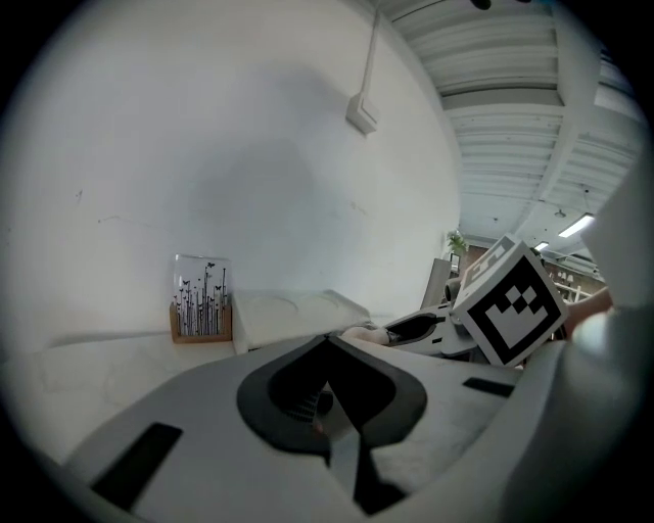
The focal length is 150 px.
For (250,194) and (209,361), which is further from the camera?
(250,194)

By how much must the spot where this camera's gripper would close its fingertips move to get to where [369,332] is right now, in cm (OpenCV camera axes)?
(4.4, 3.0, 6.1)

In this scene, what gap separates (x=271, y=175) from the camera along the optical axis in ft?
0.842

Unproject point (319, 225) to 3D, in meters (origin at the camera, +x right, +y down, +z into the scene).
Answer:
(-0.015, -0.085, 0.345)

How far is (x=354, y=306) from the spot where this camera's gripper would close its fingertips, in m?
0.233

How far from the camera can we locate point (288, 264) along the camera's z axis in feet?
1.049

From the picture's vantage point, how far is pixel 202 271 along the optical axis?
8.53 inches

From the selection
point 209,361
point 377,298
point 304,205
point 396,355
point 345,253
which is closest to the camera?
point 396,355

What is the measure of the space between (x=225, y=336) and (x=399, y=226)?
63.9cm

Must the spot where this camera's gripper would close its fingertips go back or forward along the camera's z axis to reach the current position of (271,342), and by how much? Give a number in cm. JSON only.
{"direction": "forward", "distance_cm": 6.2}

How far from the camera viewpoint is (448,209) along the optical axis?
108.7 cm

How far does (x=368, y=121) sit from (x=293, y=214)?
0.321 meters

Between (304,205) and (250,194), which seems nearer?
(250,194)

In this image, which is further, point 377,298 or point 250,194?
point 377,298

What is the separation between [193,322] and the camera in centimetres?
20.2

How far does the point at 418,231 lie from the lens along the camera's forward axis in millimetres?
709

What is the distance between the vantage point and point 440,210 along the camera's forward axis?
0.937 metres

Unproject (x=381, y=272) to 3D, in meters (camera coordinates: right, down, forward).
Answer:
(0.208, 0.037, 0.555)

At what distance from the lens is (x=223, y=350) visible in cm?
20.5

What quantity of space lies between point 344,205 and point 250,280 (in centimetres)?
28.2

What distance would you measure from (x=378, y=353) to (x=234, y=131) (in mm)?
355

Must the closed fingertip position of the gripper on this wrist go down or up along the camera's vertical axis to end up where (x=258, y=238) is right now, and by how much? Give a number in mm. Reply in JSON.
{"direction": "up", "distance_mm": 97}

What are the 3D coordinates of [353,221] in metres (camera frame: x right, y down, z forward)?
(0.074, -0.112, 0.408)

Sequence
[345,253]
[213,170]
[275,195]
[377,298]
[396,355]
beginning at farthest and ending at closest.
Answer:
[377,298] > [345,253] > [275,195] > [213,170] > [396,355]

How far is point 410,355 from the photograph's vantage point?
0.241ft

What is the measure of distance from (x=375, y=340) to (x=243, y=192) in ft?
0.984

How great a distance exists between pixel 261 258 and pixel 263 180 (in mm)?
147
